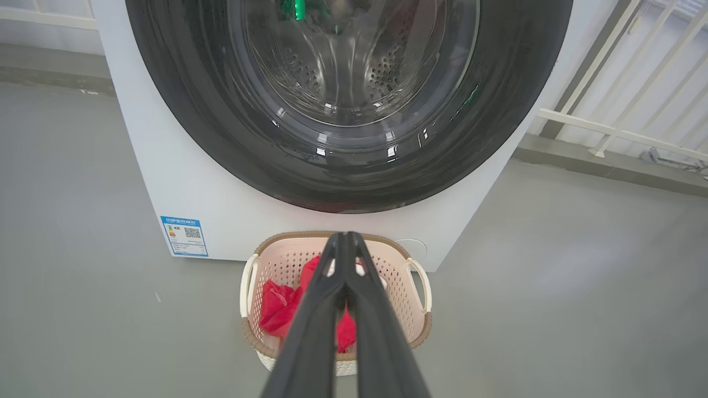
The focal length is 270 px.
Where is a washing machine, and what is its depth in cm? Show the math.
Location: (328, 115)
Opposite edges: (129, 135), (521, 135)
Size in the image = 521 - 129 = 392 px
Physical size ≈ 58.2 cm
Distance = focal length · physical size / size in the image = 270 · 58.2 / 392 = 40.1 cm
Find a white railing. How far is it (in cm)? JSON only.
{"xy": [82, 22], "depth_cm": 94.4}
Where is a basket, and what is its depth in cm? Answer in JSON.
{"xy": [284, 253], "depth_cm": 50.7}
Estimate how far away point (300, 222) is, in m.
0.511
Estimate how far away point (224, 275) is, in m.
0.548
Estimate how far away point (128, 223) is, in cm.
56.9
